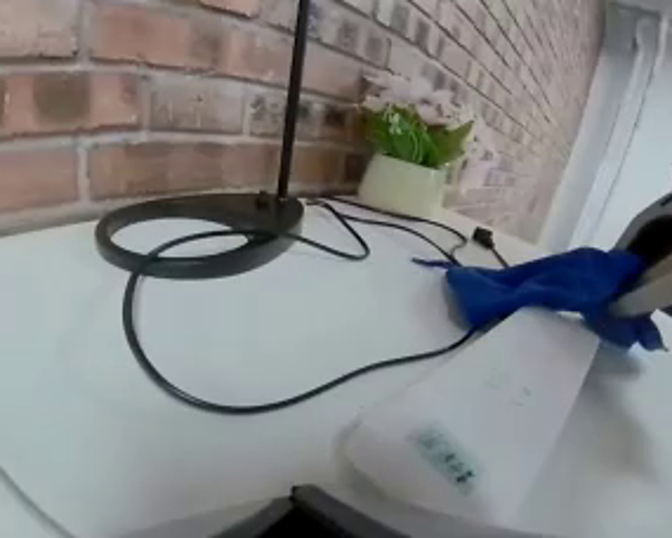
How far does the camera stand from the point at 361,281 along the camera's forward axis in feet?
0.918

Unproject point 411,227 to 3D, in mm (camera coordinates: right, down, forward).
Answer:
(99, -55, 471)

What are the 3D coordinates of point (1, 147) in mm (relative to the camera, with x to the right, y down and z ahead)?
(-248, -102, 198)

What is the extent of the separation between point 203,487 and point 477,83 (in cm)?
96.2

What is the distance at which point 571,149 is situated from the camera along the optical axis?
281.9cm

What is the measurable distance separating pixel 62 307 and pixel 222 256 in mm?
109

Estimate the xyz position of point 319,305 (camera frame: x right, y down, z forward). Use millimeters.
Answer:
(-10, 24, 230)

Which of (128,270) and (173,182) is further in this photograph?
(173,182)

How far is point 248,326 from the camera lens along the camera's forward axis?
0.191 metres

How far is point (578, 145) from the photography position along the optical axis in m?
2.787

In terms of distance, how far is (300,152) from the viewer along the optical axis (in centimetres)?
46.4

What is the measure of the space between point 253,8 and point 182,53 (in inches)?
3.76

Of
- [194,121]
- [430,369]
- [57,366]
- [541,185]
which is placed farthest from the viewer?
[541,185]

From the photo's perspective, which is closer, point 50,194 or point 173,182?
point 50,194

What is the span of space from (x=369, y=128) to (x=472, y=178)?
0.551ft

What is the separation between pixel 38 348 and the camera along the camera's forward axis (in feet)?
0.433

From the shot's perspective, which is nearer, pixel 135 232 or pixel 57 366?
pixel 57 366

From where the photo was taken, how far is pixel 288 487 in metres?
0.109

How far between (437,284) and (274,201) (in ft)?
0.588

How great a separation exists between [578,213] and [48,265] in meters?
3.534

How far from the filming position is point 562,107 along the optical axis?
182.4 cm

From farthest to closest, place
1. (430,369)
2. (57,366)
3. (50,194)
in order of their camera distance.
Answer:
(50,194), (430,369), (57,366)

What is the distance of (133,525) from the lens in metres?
0.080
